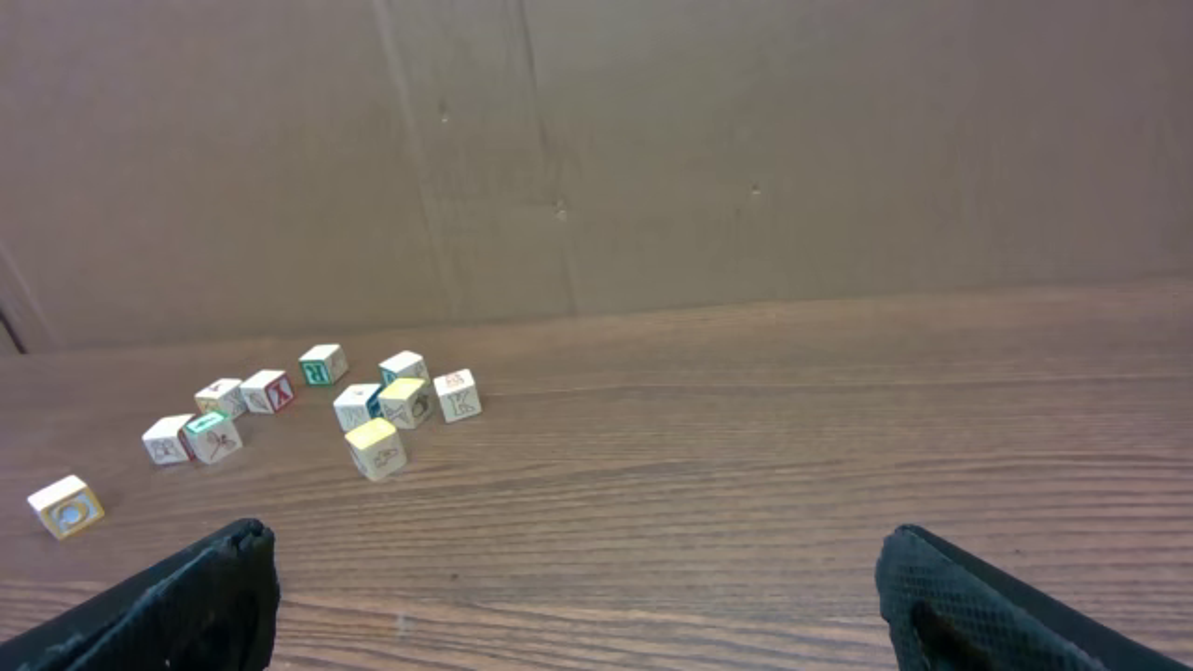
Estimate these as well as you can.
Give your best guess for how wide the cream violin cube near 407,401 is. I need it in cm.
Just about 4.2 cm.
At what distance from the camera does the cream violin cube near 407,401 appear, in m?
Somewhere near 0.489 m.
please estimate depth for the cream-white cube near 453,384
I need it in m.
Roughly 0.494 m.
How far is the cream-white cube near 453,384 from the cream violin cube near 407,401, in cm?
Approximately 3.9 cm.
